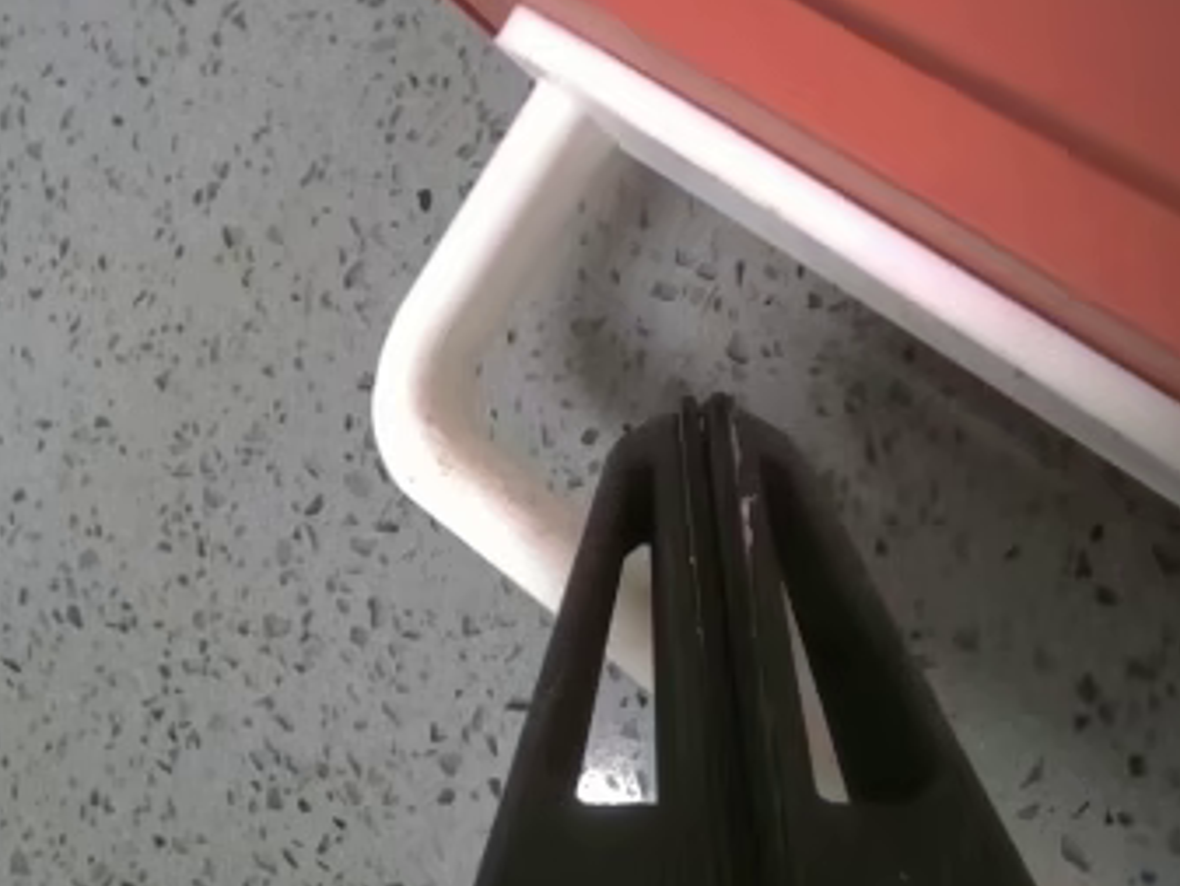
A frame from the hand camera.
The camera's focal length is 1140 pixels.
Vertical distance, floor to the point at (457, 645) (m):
0.00
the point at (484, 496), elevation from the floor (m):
0.04
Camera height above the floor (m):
0.16
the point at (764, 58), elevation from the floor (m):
0.08
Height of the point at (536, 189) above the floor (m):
0.04
